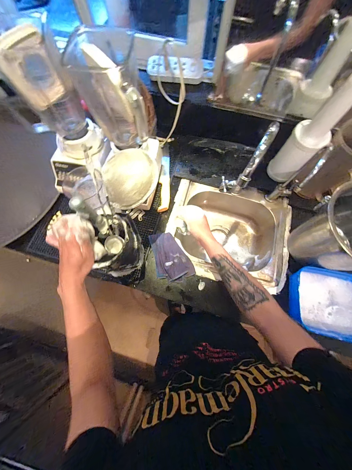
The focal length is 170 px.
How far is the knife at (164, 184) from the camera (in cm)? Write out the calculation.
Edge pixels: (166, 156), (163, 212)
True size across the view ≈ 19.8 cm
Apparent size = √((166 - 163)² + (212 - 156)²) = 56 px
Distance = focal length · true size / apparent size = 170 · 19.8 / 56 = 60.1 cm
